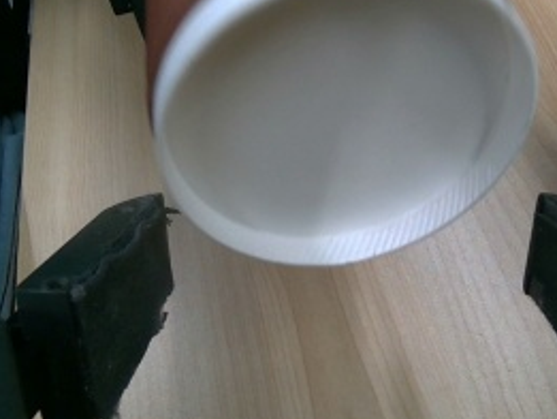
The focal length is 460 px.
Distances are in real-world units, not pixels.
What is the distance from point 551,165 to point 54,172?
0.771ft

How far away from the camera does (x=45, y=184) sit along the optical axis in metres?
0.23

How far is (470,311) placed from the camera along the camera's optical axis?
174 millimetres

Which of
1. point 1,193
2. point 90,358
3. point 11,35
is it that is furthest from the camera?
point 11,35

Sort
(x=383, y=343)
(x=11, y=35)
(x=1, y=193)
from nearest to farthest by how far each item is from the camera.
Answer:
1. (x=383, y=343)
2. (x=1, y=193)
3. (x=11, y=35)

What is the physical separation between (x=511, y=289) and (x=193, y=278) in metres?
0.13

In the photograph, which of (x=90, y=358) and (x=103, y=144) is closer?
(x=90, y=358)

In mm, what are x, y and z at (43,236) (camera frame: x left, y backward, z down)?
(108, -222, 12)

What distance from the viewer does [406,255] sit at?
188mm

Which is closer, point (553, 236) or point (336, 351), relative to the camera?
point (553, 236)

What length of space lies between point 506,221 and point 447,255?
3.0 cm

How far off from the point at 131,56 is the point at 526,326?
23.9cm

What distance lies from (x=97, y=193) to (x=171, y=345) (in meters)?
0.09

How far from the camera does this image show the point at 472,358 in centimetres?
16.7

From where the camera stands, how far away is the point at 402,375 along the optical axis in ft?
0.55

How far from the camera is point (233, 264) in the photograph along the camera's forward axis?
0.20 m

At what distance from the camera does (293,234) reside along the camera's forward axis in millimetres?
110

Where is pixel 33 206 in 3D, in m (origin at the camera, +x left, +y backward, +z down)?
(0.118, -0.231, -0.002)

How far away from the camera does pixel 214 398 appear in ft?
0.58

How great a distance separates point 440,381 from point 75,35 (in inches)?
10.67

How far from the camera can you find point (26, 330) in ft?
0.22

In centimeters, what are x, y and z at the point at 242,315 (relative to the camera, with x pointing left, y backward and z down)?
(1.4, -18.9, 4.2)

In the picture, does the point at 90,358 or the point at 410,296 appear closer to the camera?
the point at 90,358
